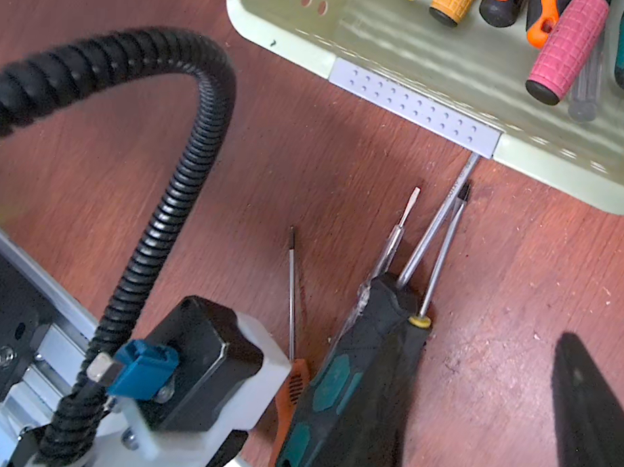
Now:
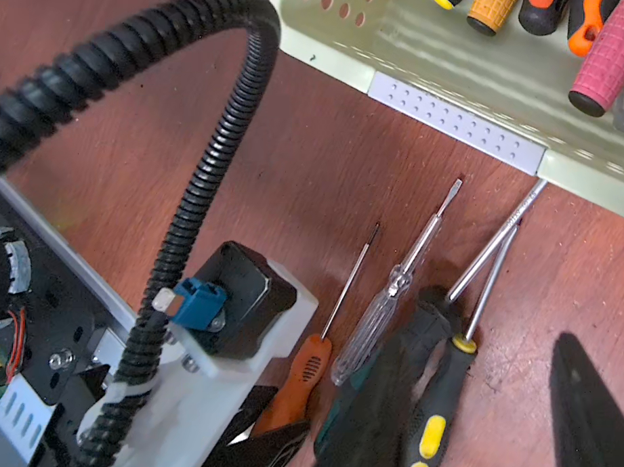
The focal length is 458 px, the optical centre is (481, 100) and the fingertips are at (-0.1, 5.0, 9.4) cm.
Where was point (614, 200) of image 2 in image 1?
[566, 182]
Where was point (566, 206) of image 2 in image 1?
[524, 192]
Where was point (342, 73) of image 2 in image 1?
[303, 59]
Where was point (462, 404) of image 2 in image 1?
[419, 384]
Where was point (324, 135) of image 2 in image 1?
[284, 123]
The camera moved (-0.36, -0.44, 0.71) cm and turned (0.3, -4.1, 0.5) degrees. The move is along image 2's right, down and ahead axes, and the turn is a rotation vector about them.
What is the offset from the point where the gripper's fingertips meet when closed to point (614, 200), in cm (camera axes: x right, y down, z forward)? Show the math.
Match in image 1: (566, 182)
Lens distortion: small
With the camera's turn undone = (566, 182) rotated by (-0.3, 4.1, -0.5) degrees = (601, 185)
Disparity in y = 185 - 200 = -15 px
Pixels from centre = 185 - 100 = 85 px
Depth = (focal length * move down - pixels from centre * move ahead) / disparity = (458 * (-0.44) - 85 * 0.71) / (-15) = (-201.52 - 60.35) / (-15) = -261.87 / (-15) = 17.5 cm
Right of the camera: about 5.1 cm
Down from the camera: about 3.6 cm
Offset = (right, down, depth) - fingertips = (5.1, 3.6, 17.5) - (-0.1, 5.0, 9.4) = (5.2, -1.4, 8.1) cm
Is that point where the fingertips would close? no
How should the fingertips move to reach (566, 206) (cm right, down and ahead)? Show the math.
Match in image 1: (524, 192)
Lens distortion: small
With the camera's turn undone = (524, 192) rotated by (-0.3, 4.1, -0.5) degrees = (558, 195)
Disparity in y = 195 - 206 = -11 px
Pixels from centre = 195 - 100 = 95 px
Depth = (focal length * move down - pixels from centre * move ahead) / disparity = (458 * (-0.44) - 95 * 0.71) / (-11) = (-201.52 - 67.45) / (-11) = -268.97 / (-11) = 24.5 cm
Right of the camera: about 4.6 cm
Down from the camera: about 5.3 cm
Offset = (right, down, depth) - fingertips = (4.6, 5.3, 24.5) - (-0.1, 5.0, 9.4) = (4.7, 0.3, 15.1) cm
Is that point where the fingertips would close? no
